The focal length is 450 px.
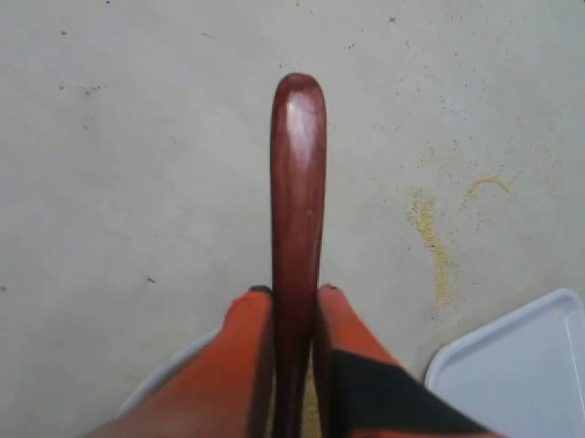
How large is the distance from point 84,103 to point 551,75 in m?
0.394

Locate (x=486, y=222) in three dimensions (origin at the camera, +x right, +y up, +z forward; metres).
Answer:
(0.143, -0.017, 0.332)

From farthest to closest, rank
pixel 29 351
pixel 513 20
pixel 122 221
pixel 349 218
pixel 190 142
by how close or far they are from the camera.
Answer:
1. pixel 513 20
2. pixel 349 218
3. pixel 190 142
4. pixel 122 221
5. pixel 29 351

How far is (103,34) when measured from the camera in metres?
0.197

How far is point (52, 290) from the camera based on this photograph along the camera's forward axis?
17.5 centimetres

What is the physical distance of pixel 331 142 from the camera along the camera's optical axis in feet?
0.854

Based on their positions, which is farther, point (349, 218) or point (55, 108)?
point (349, 218)

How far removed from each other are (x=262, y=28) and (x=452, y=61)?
0.161 m

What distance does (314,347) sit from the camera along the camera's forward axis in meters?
0.111

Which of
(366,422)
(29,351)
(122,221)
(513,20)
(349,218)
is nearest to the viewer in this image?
(366,422)

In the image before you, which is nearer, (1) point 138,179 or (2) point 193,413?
(2) point 193,413

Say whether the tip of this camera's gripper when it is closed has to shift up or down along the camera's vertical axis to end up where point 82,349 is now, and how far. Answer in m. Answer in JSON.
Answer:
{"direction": "down", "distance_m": 0.028}

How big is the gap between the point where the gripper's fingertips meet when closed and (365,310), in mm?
149

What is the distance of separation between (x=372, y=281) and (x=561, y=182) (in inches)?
9.38

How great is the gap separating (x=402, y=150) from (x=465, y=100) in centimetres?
8.2

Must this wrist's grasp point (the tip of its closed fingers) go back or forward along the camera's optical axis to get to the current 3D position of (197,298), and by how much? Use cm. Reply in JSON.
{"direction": "forward", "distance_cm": 8.7}

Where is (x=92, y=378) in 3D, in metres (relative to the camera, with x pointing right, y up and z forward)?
(-0.078, -0.071, 0.179)

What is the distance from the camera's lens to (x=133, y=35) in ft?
0.669

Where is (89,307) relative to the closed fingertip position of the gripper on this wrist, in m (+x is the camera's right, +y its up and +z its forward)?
(-0.082, -0.011, 0.062)

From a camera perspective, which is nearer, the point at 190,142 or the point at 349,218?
the point at 190,142

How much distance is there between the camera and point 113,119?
195mm

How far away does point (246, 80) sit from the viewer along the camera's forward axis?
0.765 feet

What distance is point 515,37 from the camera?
1.255 ft

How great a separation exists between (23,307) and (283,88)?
13.9cm

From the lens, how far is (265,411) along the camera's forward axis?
104 mm

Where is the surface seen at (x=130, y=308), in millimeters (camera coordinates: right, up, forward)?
(-67, -46, 190)

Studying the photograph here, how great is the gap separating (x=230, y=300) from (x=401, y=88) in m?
0.179
